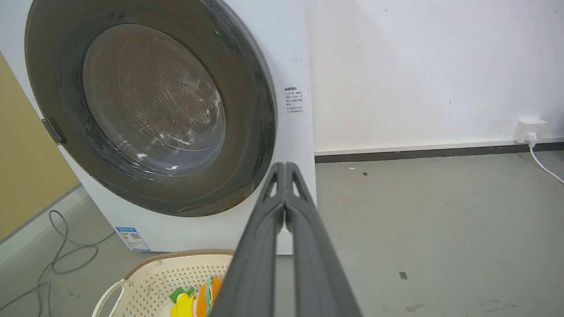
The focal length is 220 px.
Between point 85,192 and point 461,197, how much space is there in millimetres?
1669

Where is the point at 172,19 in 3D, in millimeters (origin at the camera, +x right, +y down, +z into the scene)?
(-161, -205, 314)

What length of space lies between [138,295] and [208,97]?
0.484 m

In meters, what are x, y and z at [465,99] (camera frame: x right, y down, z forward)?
(0.731, -0.229, 0.831)

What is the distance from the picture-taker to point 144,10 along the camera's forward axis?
315mm

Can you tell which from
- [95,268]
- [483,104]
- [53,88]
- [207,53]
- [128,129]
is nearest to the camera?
[207,53]

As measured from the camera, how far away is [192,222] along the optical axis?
57.6 cm

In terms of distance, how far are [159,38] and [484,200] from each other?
104.2 centimetres

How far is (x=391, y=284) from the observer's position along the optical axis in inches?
21.18

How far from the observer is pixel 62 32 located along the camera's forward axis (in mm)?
340

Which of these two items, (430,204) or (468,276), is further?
(430,204)

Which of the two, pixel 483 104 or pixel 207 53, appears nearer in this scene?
pixel 207 53

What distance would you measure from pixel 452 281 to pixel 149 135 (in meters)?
0.833

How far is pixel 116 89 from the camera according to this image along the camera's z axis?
453 millimetres

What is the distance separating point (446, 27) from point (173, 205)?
3.357 ft

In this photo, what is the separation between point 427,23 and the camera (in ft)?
2.373

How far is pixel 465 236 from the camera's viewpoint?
0.615 meters

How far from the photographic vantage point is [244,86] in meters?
0.342

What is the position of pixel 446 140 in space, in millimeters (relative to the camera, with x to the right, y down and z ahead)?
(717, -71, 920)

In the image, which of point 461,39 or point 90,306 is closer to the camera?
point 90,306

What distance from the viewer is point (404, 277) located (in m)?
0.547

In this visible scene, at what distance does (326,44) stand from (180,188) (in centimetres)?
69.6

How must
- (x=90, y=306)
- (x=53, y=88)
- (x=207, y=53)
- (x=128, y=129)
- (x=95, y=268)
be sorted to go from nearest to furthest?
(x=207, y=53), (x=53, y=88), (x=128, y=129), (x=90, y=306), (x=95, y=268)
